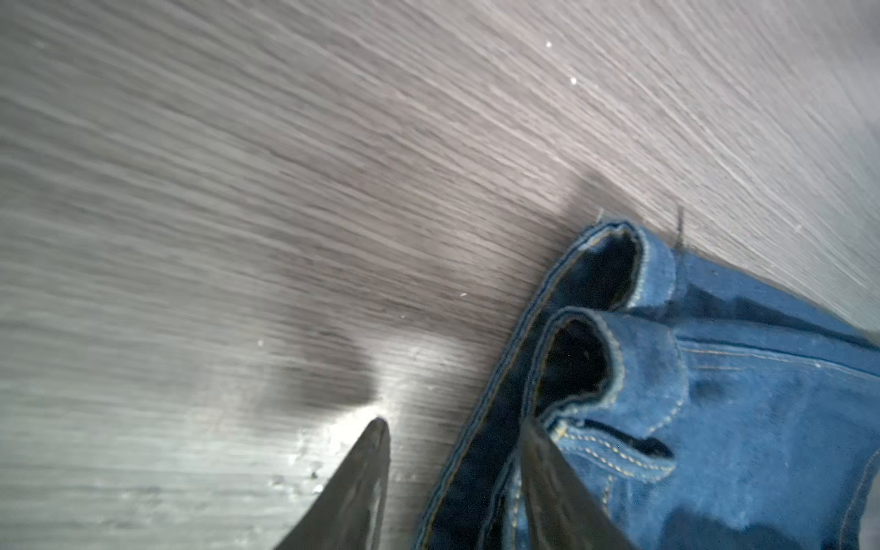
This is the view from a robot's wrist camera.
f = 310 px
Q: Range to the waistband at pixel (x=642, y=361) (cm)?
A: 10.3 cm
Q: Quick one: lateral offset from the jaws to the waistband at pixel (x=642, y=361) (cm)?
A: right by 6.6 cm
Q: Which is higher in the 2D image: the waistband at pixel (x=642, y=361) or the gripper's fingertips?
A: the waistband at pixel (x=642, y=361)
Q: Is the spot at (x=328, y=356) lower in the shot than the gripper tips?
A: no
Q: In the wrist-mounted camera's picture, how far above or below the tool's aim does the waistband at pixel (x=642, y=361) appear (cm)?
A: up by 1.5 cm
